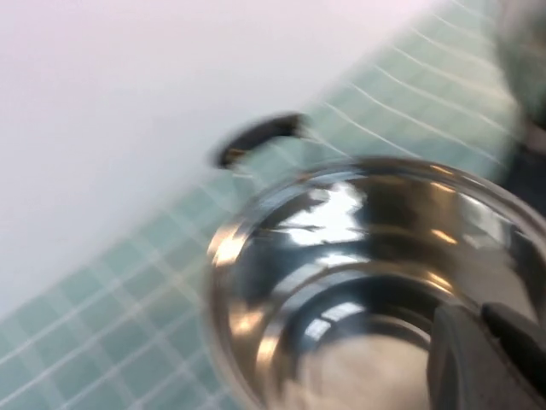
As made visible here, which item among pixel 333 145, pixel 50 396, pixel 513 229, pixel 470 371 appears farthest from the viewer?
pixel 333 145

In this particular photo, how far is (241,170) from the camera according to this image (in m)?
0.611

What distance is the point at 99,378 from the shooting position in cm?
45.7

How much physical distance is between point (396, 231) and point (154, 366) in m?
0.240

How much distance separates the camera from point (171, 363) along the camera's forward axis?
1.502 ft

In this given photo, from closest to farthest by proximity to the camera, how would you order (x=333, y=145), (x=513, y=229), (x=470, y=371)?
1. (x=470, y=371)
2. (x=513, y=229)
3. (x=333, y=145)

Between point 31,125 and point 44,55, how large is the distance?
0.192ft

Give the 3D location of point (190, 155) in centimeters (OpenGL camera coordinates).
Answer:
(-8.2, 6.0, -53.7)

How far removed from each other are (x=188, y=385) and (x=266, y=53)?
327 mm

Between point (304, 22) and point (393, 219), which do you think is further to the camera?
point (304, 22)

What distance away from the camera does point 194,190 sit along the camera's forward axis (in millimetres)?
574

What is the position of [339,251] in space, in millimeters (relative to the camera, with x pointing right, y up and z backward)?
(59, -33, -430)

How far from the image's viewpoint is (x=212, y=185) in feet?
1.930

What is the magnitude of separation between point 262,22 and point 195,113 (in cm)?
10.8

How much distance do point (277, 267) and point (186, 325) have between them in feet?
0.406

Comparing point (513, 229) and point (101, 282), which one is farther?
point (101, 282)

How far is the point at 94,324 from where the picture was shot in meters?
0.499

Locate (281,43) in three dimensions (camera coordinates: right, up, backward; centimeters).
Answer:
(1.3, 17.4, -53.2)

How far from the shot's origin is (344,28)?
0.579 m

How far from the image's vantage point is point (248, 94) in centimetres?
54.1

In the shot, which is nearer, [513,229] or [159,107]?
[513,229]

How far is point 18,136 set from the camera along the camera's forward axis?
41.1 centimetres

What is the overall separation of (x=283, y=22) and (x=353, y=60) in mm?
132
